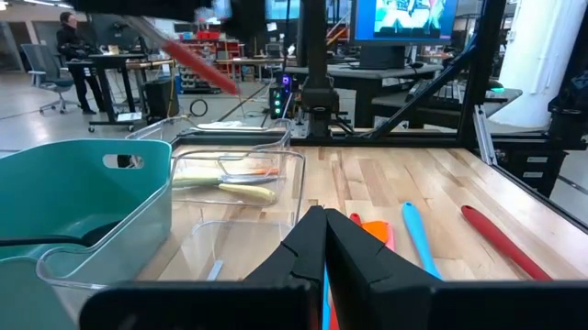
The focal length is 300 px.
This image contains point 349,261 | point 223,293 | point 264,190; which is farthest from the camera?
point 264,190

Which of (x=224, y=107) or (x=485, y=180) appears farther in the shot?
(x=224, y=107)

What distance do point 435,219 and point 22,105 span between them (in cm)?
521.1

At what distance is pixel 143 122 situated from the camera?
10.988 ft

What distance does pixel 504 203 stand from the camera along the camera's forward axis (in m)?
0.48

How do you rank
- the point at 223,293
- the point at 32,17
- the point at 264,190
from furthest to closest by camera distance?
the point at 32,17
the point at 264,190
the point at 223,293

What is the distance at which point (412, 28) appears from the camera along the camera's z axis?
1.09 meters

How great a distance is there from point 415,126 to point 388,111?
137mm

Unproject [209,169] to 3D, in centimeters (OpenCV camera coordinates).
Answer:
(-16.8, 0.2, 57.7)

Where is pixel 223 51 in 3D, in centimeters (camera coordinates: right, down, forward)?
(-105.7, -169.1, 430.4)

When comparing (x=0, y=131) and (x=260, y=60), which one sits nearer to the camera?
(x=0, y=131)

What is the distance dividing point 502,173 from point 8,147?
3.66 m

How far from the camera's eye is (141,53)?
336.9 cm

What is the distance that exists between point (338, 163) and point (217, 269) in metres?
0.36

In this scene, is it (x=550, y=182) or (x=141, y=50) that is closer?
(x=550, y=182)

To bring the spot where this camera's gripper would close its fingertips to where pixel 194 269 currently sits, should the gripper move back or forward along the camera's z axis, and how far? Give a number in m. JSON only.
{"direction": "forward", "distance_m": 0.239}

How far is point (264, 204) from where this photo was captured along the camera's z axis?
0.48 m

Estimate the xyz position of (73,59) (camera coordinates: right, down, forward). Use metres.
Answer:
(-2.378, -1.161, 3.129)

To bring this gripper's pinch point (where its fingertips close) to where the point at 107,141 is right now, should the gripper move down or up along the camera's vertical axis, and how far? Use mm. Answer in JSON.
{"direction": "up", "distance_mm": 54}

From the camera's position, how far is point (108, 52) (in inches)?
124.13

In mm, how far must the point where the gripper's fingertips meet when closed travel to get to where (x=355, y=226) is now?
24

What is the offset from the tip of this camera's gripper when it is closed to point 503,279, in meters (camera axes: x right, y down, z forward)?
(0.219, 0.104, 0.216)

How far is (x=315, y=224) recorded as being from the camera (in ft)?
0.29

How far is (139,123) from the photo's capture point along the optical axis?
330.4 centimetres

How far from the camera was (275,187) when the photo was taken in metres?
0.53

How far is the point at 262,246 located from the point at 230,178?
0.19 m

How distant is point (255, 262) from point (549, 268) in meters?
0.34
